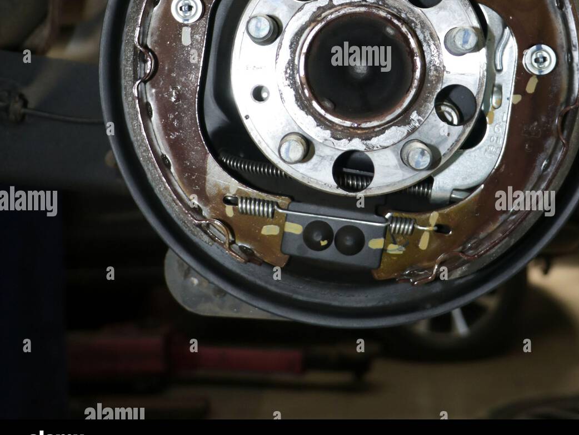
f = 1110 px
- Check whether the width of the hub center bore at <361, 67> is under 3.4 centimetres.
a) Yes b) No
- b) No
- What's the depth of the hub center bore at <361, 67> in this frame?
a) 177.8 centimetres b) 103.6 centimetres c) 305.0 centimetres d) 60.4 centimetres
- d) 60.4 centimetres
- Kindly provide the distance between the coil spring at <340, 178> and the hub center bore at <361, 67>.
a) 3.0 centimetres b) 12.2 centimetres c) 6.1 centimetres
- c) 6.1 centimetres
